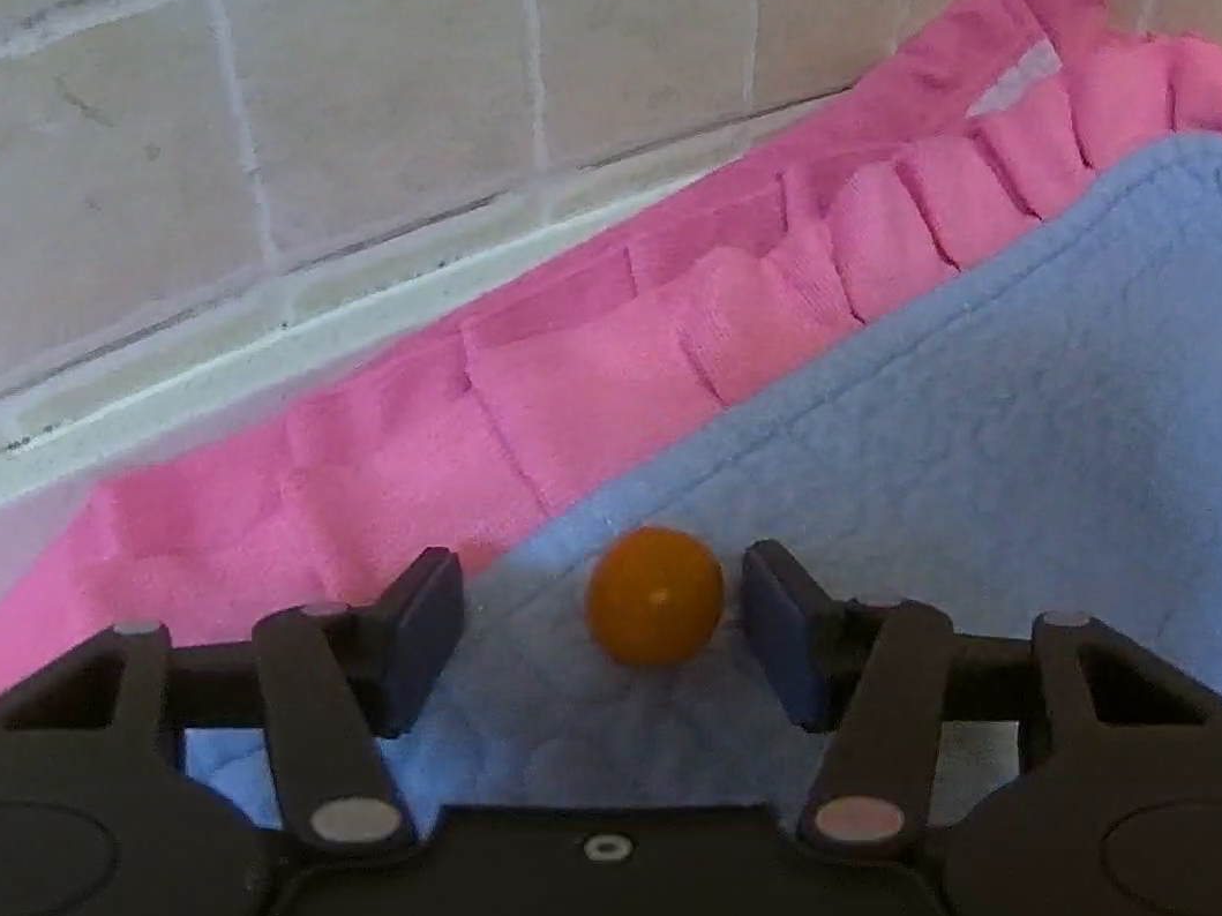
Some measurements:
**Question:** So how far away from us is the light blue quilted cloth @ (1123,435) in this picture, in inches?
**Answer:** 7.3

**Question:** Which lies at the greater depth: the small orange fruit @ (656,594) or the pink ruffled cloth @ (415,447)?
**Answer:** pink ruffled cloth

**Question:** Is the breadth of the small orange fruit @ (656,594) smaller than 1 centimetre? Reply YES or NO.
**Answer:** NO

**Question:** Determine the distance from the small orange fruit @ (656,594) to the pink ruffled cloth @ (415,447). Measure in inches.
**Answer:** 2.9

